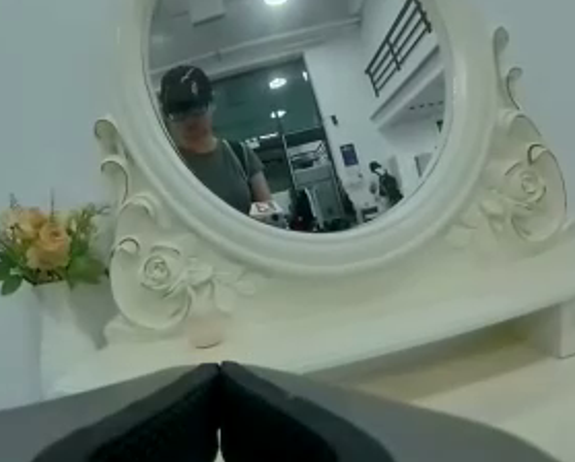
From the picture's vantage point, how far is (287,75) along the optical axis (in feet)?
1.356

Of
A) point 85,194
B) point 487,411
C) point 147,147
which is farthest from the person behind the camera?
point 85,194

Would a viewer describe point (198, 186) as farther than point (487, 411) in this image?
Yes

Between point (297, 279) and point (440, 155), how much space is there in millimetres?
248

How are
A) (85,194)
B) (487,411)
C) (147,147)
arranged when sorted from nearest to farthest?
(487,411) < (147,147) < (85,194)

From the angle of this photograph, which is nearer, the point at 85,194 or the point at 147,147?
the point at 147,147

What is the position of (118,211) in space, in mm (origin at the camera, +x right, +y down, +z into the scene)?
(-224, -25, 373)

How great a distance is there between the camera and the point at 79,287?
1.265ft

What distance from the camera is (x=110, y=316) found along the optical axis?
1.324 ft

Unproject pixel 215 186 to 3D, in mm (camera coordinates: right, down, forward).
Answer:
(-90, -56, 382)

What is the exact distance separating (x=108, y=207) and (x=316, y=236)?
0.283 meters

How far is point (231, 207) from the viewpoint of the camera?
0.379 m

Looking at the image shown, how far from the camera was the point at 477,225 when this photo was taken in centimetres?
38.9

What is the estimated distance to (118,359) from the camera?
337 millimetres

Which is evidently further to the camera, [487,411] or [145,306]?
[145,306]

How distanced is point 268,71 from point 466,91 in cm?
27.6

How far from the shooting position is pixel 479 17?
371 millimetres

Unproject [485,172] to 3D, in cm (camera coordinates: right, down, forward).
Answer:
(25.9, -7.2, 38.2)

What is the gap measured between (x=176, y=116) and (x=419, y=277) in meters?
0.380

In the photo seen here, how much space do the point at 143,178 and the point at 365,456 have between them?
390 mm

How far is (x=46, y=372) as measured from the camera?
327 mm

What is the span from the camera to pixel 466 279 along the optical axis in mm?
390

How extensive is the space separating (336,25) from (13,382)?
2.715 feet
